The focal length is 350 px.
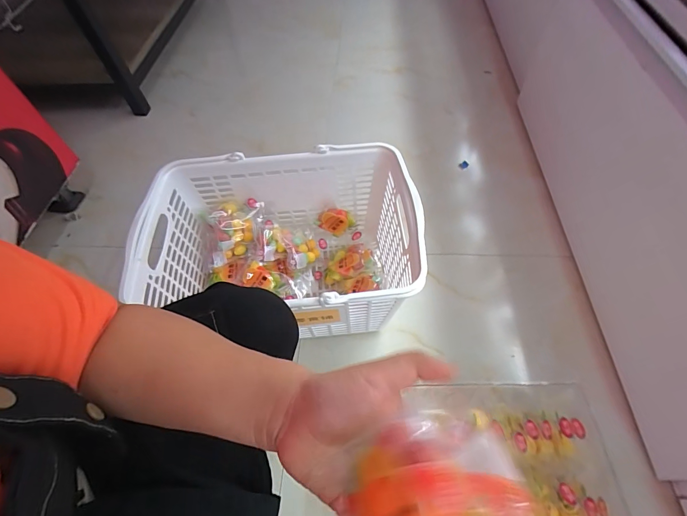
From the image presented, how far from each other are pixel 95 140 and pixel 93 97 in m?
0.170

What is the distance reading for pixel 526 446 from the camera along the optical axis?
1.515 ft

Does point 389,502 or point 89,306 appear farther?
point 89,306

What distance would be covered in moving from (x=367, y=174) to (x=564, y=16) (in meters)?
0.653

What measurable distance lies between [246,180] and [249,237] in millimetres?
113

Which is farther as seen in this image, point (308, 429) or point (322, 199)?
point (322, 199)

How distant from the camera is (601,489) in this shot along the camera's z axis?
1.414ft

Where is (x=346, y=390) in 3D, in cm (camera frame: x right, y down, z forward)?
(0.2, 7.6, 20.1)

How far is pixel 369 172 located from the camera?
2.146ft

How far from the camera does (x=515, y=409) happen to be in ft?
1.638

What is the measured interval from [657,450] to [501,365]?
0.820ft

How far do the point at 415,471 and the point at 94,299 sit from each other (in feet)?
0.836

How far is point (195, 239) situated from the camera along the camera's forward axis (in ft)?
2.266

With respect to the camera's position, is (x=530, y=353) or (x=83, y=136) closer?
(x=530, y=353)

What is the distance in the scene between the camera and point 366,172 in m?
0.652

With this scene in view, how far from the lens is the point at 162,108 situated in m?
1.095

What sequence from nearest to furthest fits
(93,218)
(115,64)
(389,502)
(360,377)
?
(389,502)
(360,377)
(93,218)
(115,64)

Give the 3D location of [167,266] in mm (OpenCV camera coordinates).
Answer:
(-299, 14, 594)

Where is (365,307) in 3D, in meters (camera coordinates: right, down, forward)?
(0.032, 0.071, 0.502)

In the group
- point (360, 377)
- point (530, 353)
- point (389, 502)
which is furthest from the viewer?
point (530, 353)

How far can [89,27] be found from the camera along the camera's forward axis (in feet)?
2.991

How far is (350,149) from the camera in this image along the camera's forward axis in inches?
24.66

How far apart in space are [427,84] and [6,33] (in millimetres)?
1467
